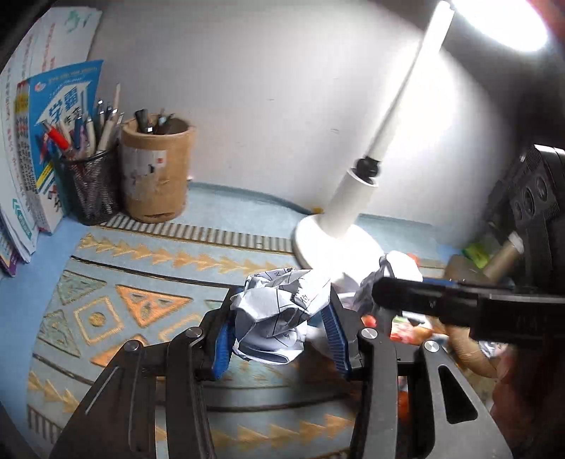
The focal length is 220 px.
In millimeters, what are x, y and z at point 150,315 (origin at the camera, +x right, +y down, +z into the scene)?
(-124, 76, 170)

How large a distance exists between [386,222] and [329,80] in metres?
0.307

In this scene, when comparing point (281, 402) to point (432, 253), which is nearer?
point (281, 402)

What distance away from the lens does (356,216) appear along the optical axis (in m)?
0.303

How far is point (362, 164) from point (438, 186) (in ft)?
0.881

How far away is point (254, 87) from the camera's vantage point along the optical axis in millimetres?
239

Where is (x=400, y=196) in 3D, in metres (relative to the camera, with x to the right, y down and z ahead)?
(0.245, -0.080, 0.387)

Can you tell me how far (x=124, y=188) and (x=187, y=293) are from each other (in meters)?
0.161

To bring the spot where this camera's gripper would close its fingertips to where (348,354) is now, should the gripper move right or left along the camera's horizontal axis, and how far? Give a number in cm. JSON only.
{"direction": "right", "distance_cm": 2.4}

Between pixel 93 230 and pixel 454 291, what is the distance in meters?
0.357

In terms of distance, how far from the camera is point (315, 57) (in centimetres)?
21.4

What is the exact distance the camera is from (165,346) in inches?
2.70

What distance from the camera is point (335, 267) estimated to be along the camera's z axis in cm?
27.6

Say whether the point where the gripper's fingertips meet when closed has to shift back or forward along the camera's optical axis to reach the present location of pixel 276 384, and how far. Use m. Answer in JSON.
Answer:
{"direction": "forward", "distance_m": 0.032}

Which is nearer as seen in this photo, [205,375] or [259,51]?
[205,375]

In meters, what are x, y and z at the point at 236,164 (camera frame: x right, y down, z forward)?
(-0.067, -0.109, 0.314)

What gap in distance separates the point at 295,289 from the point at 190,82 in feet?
0.949

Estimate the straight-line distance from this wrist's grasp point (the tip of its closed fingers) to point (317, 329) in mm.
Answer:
74

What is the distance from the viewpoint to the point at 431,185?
1.225 feet

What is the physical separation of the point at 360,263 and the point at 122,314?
0.306 m

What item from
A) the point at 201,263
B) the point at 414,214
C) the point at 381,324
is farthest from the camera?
the point at 414,214

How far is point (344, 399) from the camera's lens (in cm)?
16.2

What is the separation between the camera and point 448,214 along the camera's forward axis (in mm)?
438

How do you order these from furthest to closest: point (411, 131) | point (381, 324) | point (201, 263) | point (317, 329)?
point (411, 131) → point (201, 263) → point (317, 329) → point (381, 324)

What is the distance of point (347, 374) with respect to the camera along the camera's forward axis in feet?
0.203

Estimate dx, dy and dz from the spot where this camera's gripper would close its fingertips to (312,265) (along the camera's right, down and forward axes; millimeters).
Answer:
(40, 2, 136)

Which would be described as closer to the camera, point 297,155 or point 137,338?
point 137,338
